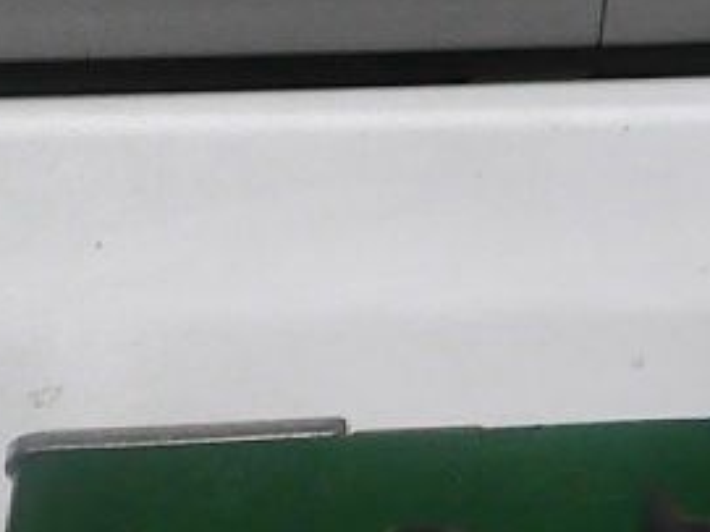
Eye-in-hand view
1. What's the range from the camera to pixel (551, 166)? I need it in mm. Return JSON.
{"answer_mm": 439}
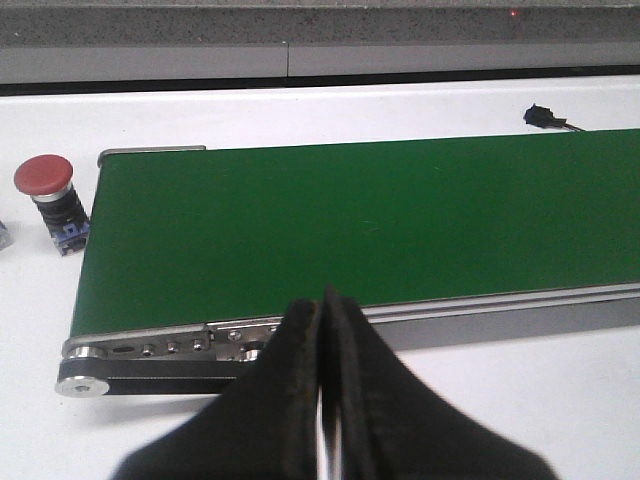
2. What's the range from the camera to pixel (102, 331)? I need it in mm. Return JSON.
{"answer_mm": 284}
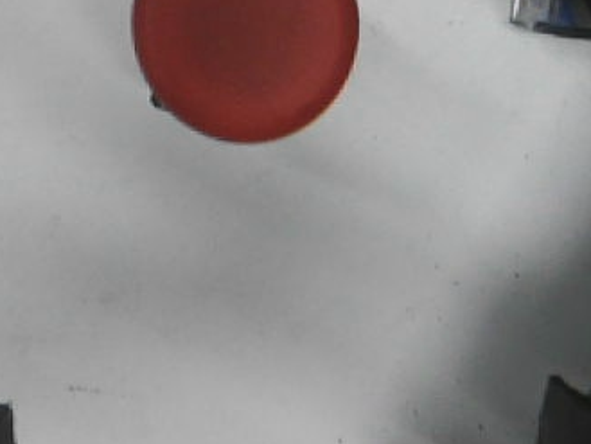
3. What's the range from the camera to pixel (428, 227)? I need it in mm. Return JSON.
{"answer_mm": 239}
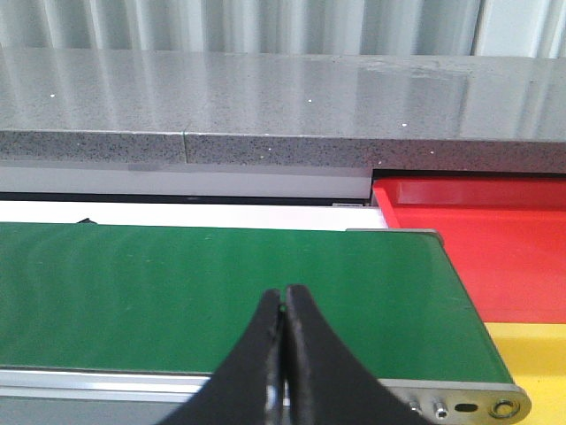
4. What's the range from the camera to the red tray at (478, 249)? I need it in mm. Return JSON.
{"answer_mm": 463}
